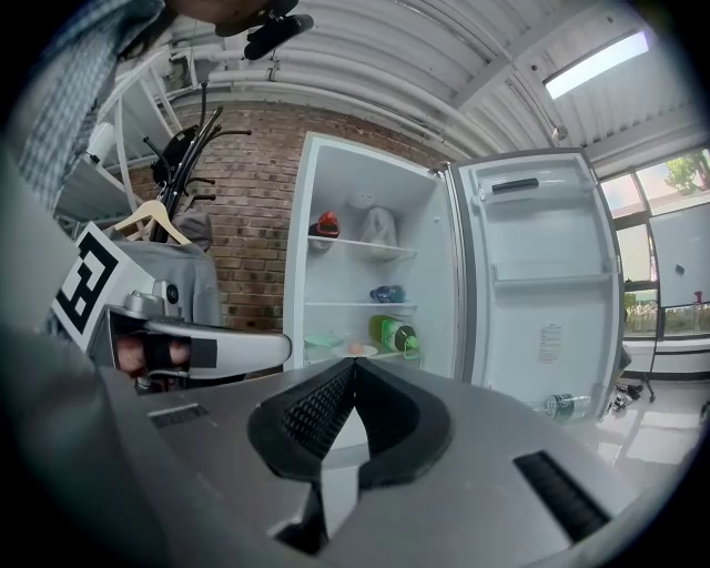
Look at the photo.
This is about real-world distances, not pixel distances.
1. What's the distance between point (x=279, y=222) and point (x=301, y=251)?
26 inches
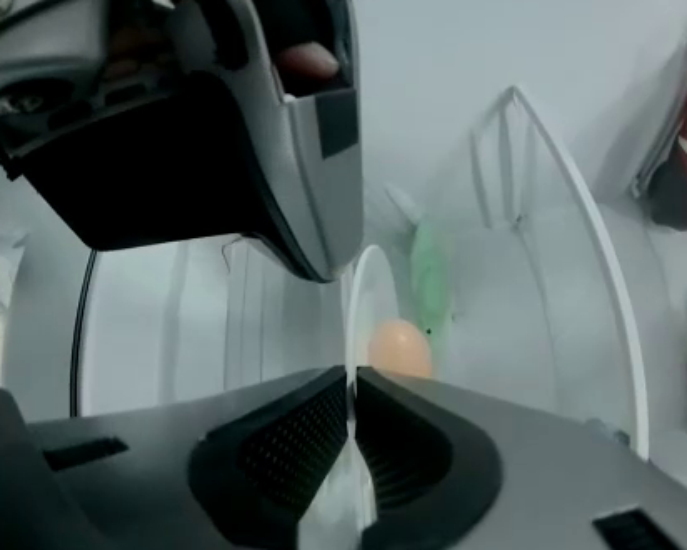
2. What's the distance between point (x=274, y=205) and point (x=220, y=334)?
8 inches
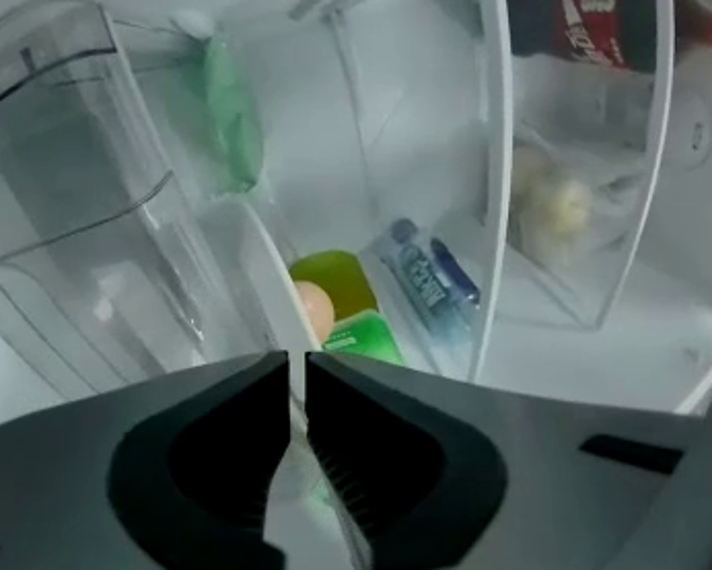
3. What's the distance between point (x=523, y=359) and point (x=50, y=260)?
17 inches
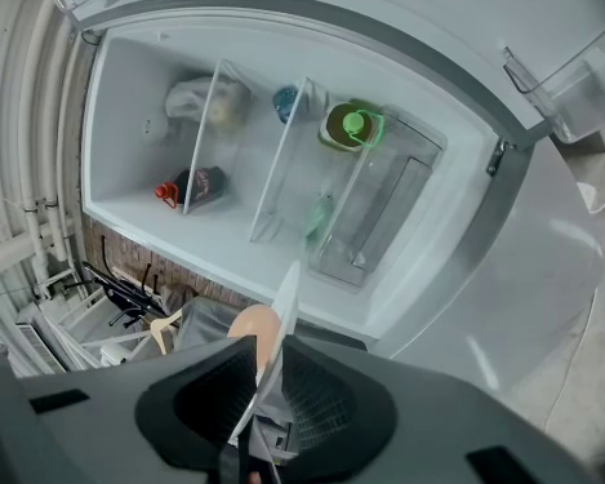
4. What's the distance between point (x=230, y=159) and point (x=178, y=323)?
26 inches
